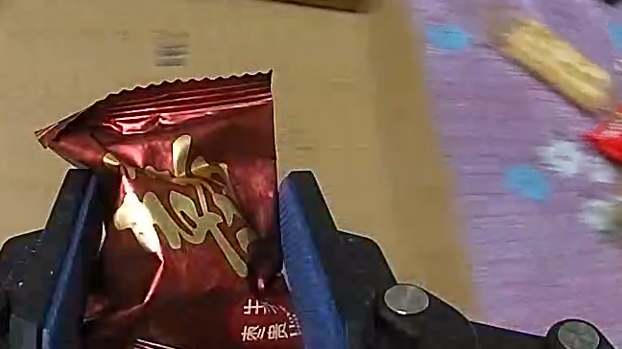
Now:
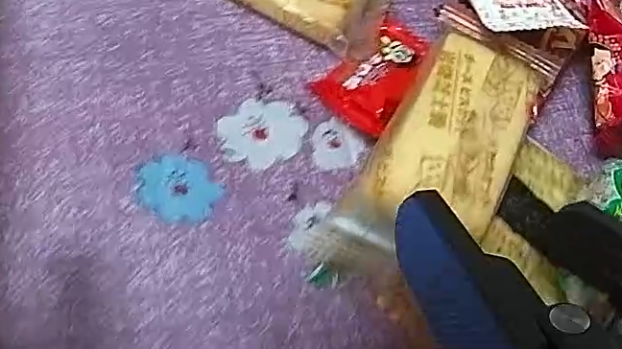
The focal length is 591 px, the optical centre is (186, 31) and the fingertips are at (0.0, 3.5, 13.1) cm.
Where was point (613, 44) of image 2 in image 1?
out of view
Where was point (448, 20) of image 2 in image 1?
out of view
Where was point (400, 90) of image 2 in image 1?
out of view
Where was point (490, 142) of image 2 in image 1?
out of view
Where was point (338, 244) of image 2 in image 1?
[621, 210]
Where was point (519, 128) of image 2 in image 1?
out of view
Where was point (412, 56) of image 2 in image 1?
out of view
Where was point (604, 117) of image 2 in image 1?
out of view
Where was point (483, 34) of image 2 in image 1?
out of view
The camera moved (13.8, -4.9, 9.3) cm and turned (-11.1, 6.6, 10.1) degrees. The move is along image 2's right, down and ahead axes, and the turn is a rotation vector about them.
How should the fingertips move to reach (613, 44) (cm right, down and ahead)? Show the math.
In image 1: out of view, so can't triangulate
Estimated depth ≈ 16.9 cm
Right of the camera ≈ 15.1 cm
Down from the camera ≈ 0.5 cm
From the fingertips = (right, down, depth) − fingertips = (15.1, 0.5, 16.9) − (0.0, 3.5, 13.1) = (15.1, -3.0, 3.8) cm
Would closing now pinch that exact spot? no
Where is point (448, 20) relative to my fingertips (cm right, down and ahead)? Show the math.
In image 1: out of view, so can't triangulate
Estimated depth ≈ 17.9 cm
Right of the camera ≈ 8.5 cm
Down from the camera ≈ -0.3 cm
From the fingertips = (right, down, depth) − fingertips = (8.5, -0.3, 17.9) − (0.0, 3.5, 13.1) = (8.5, -3.8, 4.8) cm
Would closing now pinch that exact spot? no
